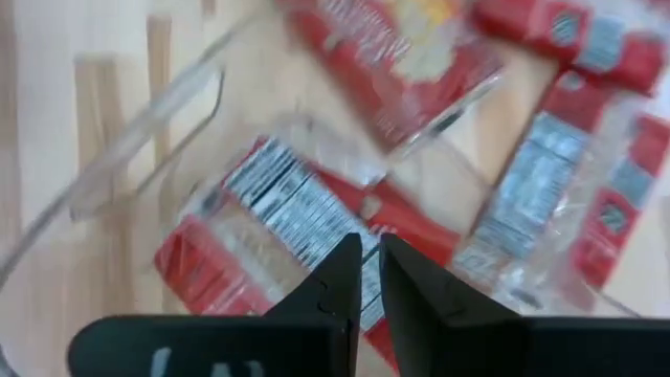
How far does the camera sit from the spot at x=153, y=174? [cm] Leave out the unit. 21.1
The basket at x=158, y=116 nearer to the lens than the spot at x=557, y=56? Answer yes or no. Yes.
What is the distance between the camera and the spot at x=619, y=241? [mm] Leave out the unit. 249
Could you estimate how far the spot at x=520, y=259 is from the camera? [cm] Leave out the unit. 24.2
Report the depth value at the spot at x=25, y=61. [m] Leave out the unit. 0.203
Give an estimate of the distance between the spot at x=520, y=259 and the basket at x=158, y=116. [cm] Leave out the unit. 26.4
